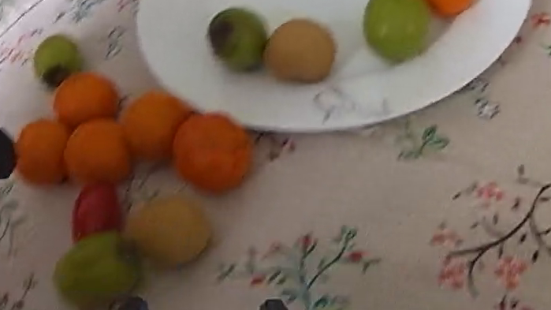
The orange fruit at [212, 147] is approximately 31mm in width.
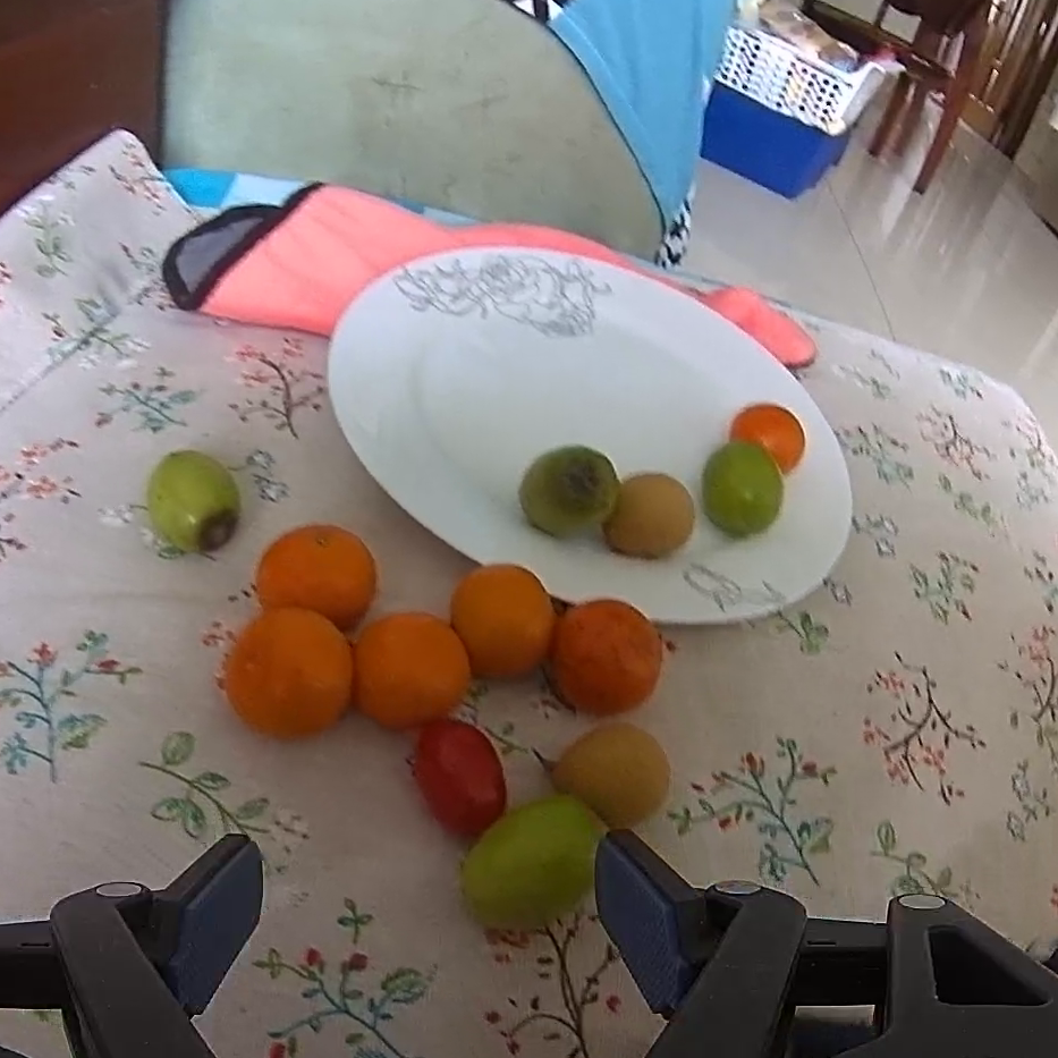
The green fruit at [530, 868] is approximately 35mm in width.
